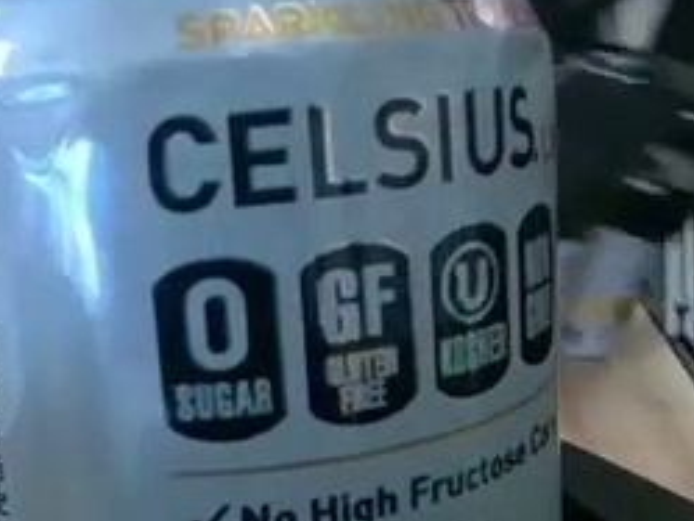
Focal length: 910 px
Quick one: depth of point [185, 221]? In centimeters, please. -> Point [185, 221] sits about 5.7 cm away.
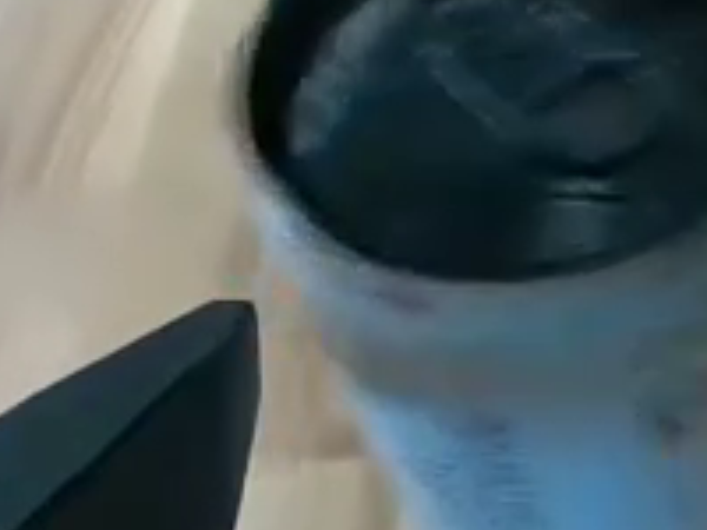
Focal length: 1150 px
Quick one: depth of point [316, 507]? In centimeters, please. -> Point [316, 507] sits about 25.9 cm away.
